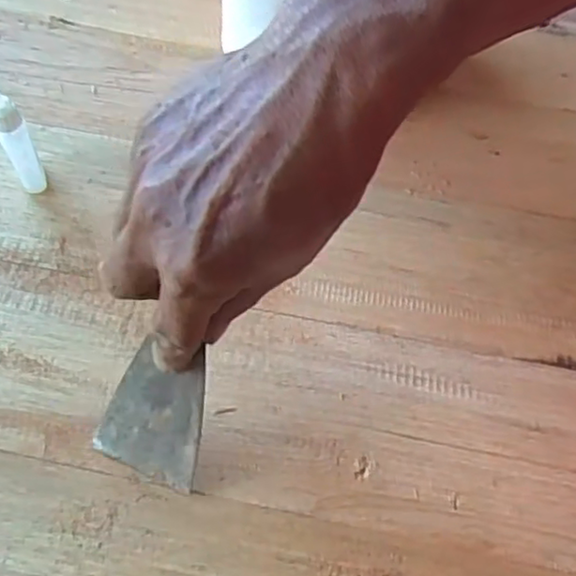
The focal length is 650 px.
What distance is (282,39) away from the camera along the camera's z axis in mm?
223

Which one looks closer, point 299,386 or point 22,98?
point 299,386

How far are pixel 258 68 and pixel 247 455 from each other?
0.199 metres

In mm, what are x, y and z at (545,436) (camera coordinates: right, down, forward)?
(141, 82, 354)

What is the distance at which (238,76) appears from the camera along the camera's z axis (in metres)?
0.229

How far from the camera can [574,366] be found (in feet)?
1.244

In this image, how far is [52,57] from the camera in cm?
48.6

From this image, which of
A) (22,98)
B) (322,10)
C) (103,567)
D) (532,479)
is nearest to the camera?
(322,10)

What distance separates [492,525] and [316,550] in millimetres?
91

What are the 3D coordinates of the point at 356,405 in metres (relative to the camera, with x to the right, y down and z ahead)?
(0.038, 0.065, 0.356)

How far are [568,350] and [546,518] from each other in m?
0.102

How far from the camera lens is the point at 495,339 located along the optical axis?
0.385 metres

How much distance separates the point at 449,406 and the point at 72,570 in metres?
0.213

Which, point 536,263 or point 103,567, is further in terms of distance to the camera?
point 536,263

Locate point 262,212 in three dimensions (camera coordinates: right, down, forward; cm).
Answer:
(-0.9, -2.6, 22.2)

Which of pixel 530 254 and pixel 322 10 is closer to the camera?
pixel 322 10

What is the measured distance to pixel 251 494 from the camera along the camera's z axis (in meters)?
0.327

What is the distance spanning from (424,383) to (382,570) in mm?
105

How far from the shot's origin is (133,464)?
32.9 centimetres

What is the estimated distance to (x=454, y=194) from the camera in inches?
17.30

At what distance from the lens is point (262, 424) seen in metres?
0.346

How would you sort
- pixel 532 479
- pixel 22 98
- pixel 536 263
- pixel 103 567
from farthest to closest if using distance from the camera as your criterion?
pixel 22 98, pixel 536 263, pixel 532 479, pixel 103 567

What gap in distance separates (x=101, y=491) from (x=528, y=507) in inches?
8.63
